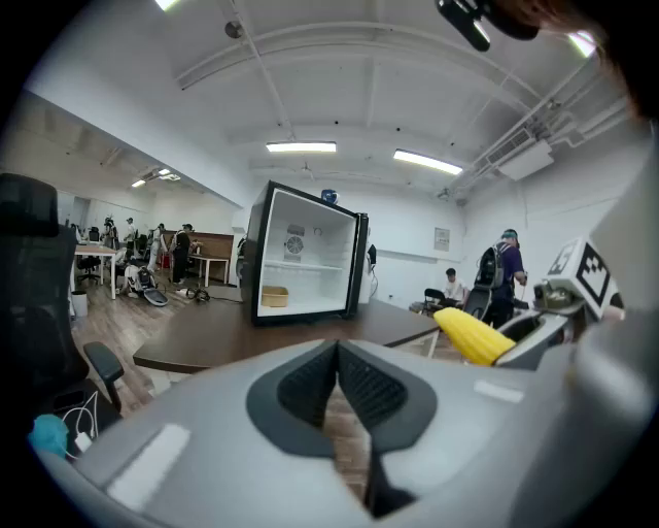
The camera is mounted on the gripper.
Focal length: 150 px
### How far back from the lens is the small fridge at <308, 253>?
0.81 metres

### How far back from the lens is the surface at <469, 230>?
3.38 metres

### How far back from the lens is the surface at <347, 153>?
2.90 metres

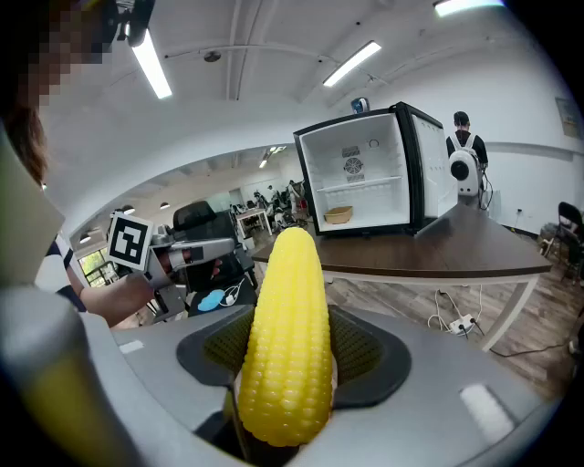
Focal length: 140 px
### How far back from the lens is the yellow corn cob at <287, 342>?
0.08 metres

### How far back from the lens is the small fridge at <371, 171>?
0.62 metres

### How far back from the lens is the surface at <312, 195>?
0.58 metres

